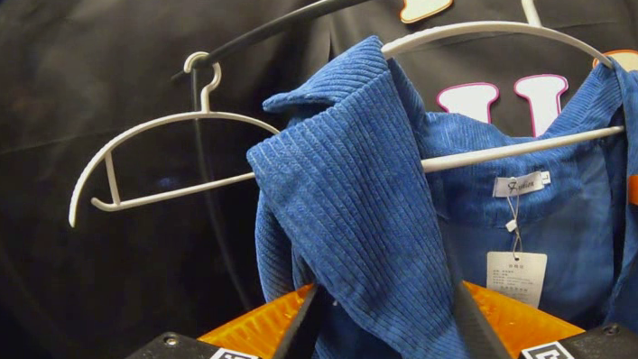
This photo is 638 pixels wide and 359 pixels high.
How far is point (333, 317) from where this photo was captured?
0.136 meters

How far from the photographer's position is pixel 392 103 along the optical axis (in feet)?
0.400

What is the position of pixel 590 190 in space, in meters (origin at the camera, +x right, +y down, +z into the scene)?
(0.204, 0.015, 0.148)

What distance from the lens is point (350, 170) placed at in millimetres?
110

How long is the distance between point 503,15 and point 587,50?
51.0 centimetres

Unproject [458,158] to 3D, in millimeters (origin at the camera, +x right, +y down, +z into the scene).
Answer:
(75, -12, 141)

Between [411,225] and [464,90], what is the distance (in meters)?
0.616

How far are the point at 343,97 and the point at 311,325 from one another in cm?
11.3

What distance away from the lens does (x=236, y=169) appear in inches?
24.75

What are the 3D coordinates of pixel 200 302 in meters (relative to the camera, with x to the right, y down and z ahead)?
(-0.264, 0.292, 0.526)

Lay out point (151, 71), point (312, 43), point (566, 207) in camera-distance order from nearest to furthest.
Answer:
point (566, 207)
point (151, 71)
point (312, 43)

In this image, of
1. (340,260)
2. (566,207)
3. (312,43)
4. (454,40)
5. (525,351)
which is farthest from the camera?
(312,43)

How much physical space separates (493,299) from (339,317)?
7.7 cm

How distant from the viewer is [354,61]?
0.407 feet

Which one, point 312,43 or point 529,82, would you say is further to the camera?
point 312,43

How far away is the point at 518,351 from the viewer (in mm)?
58

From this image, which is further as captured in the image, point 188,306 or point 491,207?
point 188,306

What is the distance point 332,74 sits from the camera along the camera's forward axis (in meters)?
0.124

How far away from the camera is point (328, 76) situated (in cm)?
12.4

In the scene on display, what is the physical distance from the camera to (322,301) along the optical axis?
130 mm

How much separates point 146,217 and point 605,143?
0.653m

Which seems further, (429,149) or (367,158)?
(429,149)
